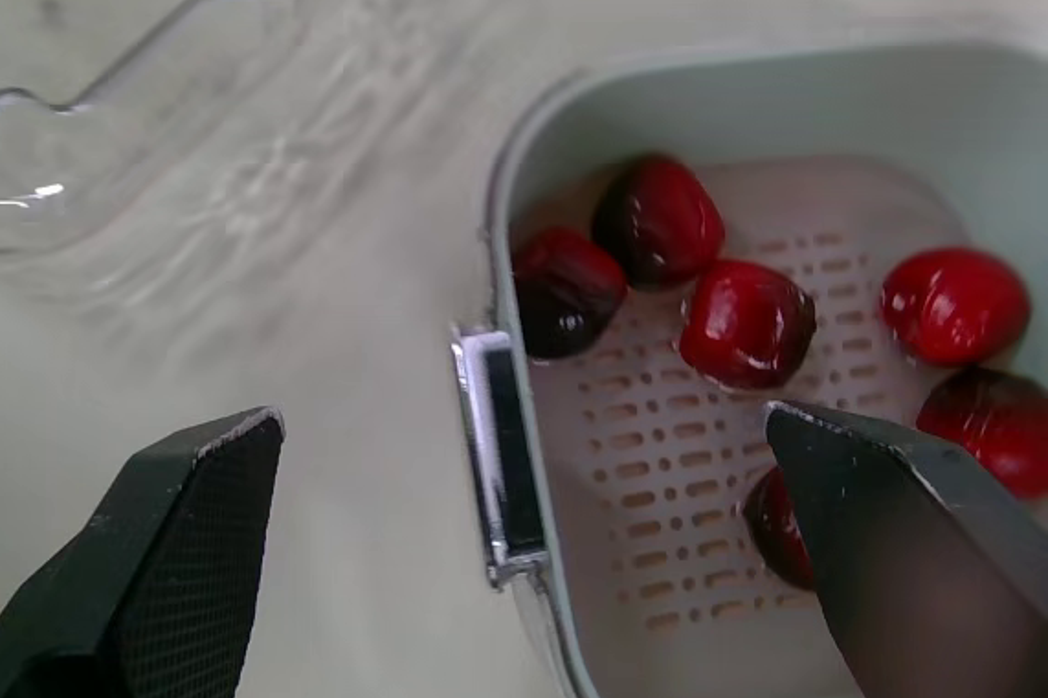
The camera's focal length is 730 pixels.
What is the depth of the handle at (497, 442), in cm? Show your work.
Real size ≈ 4.3 cm
Endpoints: (481, 333), (518, 574)
Size in pixels = √((518 − 481)² + (574 − 333)²) = 244 px
Distance from the camera = focal length × real size / size in pixels = 730 × 4.3 / 244 = 12.9 cm
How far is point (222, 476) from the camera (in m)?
0.078
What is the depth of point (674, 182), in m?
0.176
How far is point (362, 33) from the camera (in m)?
0.218
